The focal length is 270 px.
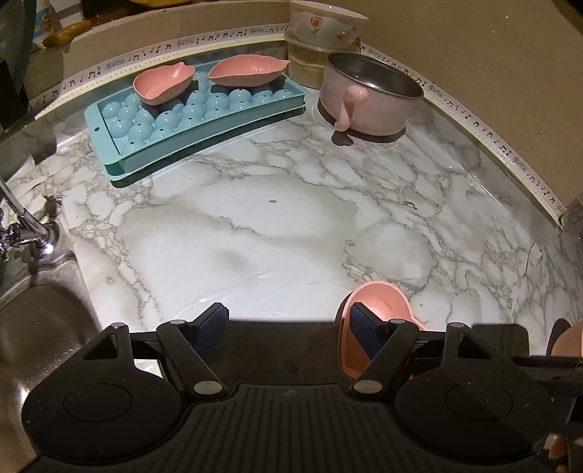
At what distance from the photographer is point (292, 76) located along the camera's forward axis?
1.169ft

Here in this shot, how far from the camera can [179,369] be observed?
0.064m

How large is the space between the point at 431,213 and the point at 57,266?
0.366 meters

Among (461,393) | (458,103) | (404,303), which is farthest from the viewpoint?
(458,103)

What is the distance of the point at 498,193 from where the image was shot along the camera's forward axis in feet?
0.935

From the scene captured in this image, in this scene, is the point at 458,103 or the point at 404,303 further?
the point at 458,103

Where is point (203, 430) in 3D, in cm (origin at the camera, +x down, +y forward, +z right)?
(3.9, 4.4, -1.7)

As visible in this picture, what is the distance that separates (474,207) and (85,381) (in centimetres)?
36.7

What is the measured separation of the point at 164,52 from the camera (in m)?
0.254

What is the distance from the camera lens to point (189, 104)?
24.3 centimetres

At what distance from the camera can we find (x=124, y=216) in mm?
196

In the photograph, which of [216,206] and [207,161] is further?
[207,161]

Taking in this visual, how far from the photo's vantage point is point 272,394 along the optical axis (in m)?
0.057

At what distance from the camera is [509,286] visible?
21.9cm

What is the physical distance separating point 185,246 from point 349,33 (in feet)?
1.062

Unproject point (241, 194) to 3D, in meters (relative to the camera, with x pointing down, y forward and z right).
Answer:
(-0.039, 0.225, -0.039)

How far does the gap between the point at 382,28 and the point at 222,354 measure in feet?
1.472
